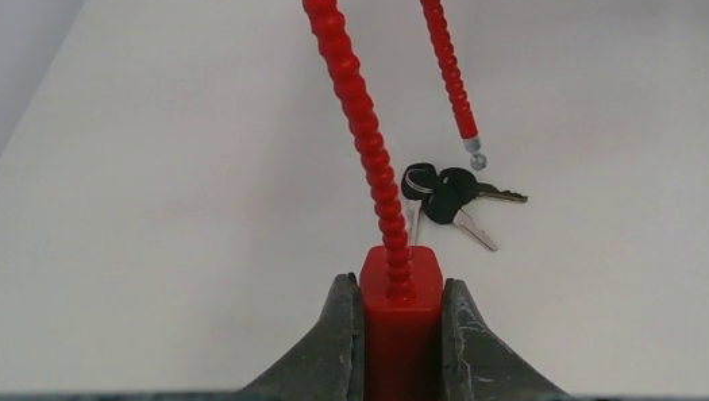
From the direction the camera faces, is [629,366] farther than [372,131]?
Yes

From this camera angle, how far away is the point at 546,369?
268 millimetres

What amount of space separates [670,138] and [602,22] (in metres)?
0.094

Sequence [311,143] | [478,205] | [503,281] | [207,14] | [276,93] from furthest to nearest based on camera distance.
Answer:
[207,14] > [276,93] > [311,143] > [478,205] > [503,281]

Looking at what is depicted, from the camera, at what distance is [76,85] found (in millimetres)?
584

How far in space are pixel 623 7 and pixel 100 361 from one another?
0.408 meters

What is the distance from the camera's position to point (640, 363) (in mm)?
249

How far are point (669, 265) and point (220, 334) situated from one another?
0.856ft

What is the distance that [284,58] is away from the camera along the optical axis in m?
0.462

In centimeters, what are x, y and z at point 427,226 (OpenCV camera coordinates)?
(4.3, 1.5, 33.5)

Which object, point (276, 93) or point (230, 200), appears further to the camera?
point (276, 93)

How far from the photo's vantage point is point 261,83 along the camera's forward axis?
18.20 inches

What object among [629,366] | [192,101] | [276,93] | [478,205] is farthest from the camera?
[192,101]

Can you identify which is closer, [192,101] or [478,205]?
[478,205]

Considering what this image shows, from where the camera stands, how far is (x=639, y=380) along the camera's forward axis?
0.809ft

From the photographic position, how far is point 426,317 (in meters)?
0.117

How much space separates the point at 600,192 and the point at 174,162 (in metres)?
0.316

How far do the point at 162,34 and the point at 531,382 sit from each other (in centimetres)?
54.9

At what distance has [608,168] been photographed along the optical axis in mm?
300

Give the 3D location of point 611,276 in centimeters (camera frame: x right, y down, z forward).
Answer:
(12.7, 3.7, 27.3)

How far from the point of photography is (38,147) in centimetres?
56.3

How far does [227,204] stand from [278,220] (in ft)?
0.163

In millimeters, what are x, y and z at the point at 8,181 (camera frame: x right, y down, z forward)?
(-309, -16, 559)
